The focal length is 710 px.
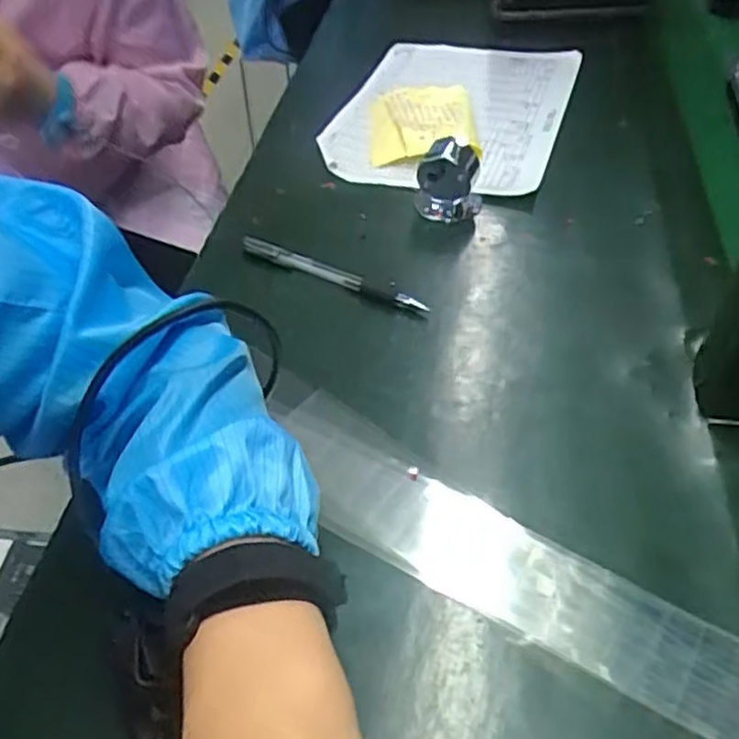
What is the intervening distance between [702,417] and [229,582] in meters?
0.29

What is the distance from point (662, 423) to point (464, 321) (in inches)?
5.58

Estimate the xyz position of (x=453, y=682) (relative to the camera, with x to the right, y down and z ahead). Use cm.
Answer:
(3.7, 13.9, 31.6)

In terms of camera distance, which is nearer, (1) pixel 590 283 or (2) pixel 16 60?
(1) pixel 590 283

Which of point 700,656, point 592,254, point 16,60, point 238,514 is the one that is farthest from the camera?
point 16,60

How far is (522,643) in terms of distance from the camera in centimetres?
32.7

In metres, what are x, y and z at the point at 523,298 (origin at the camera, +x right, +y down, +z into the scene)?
(0.107, -0.049, 0.493)

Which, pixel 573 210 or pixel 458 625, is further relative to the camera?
pixel 573 210

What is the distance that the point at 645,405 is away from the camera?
418 mm

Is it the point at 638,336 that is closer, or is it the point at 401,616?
the point at 401,616

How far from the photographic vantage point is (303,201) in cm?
60.7

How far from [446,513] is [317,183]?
1.223ft

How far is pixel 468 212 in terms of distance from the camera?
58.3cm

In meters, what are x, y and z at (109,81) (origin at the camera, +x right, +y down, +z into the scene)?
(-0.288, -0.319, 0.789)

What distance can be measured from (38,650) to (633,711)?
0.28 metres

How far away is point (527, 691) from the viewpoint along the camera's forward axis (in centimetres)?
31.2

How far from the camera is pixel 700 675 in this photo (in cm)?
31.1

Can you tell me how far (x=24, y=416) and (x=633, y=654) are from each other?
295mm

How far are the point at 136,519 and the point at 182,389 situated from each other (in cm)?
6.4

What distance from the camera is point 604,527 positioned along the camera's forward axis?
36.3 centimetres

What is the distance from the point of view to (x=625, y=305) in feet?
1.56

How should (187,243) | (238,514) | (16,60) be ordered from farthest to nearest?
1. (187,243)
2. (16,60)
3. (238,514)

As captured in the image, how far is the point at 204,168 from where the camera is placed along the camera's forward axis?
1.09m
